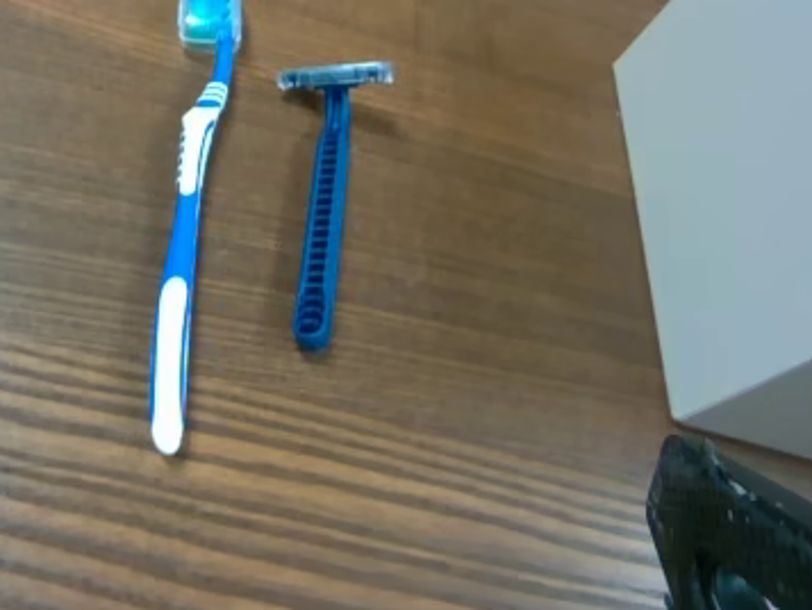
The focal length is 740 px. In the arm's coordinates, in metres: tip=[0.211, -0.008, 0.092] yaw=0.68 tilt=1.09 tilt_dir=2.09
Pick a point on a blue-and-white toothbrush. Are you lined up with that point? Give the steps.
Blue-and-white toothbrush: at (212, 26)
Where the gripper would land if it went straight down: (168, 592)
Error right in the picture ≈ -0.005 m (measured parallel to the ground, though from here the point appears right of the landing spot)
Error up in the picture ≈ 0.192 m
Picture right, in the arm's axes = (cos(yaw), sin(yaw)) = (cos(0.68), sin(0.68)) = (0.778, 0.629)
Picture up, in the arm's axes = (-sin(yaw), cos(yaw)) = (-0.629, 0.778)
Move = error right × picture right + error up × picture up = -0.005 × (0.778, 0.629) + 0.192 × (-0.629, 0.778) = (-0.125, 0.146) m
New position = tip + move = (0.211, -0.008) + (-0.125, 0.146) = (0.086, 0.138) m
Length of the move = √((-0.125)² + 0.146²) = 0.192 m
Lined up (within 0.02 m)? 0.192 ≥ 0.02, so no
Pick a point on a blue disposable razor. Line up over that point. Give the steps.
Blue disposable razor: at (333, 80)
Where the gripper would land if it went straight down: (168, 592)
Error right in the picture ≈ 0.042 m
Error up in the picture ≈ 0.172 m
Picture right, in the arm's axes = (cos(yaw), sin(yaw)) = (cos(0.68), sin(0.68)) = (0.778, 0.629)
Picture up, in the arm's axes = (-sin(yaw), cos(yaw)) = (-0.629, 0.778)
Move = error right × picture right + error up × picture up = 0.042 × (0.778, 0.629) + 0.172 × (-0.629, 0.778) = (-0.076, 0.160) m
New position = tip + move = (0.211, -0.008) + (-0.076, 0.160) = (0.135, 0.152) m
Length of the move = √((-0.076)² + 0.160²) = 0.177 m
Lined up before the move (within 0.02 m)? 0.177 ≥ 0.02, so no
